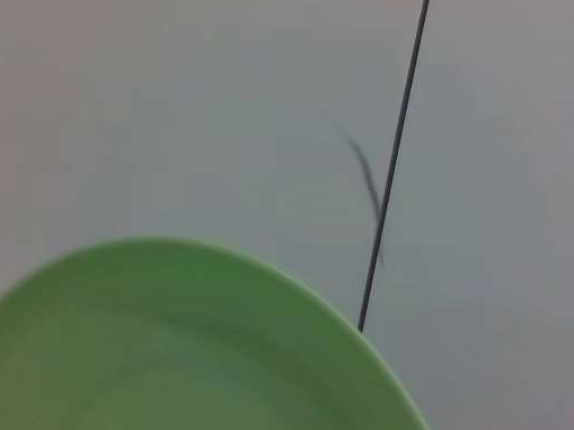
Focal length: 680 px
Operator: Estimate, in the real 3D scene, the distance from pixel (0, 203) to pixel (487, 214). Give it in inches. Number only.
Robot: 15.3
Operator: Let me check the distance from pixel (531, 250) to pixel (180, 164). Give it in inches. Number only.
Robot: 10.2
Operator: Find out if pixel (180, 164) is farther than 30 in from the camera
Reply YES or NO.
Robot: NO
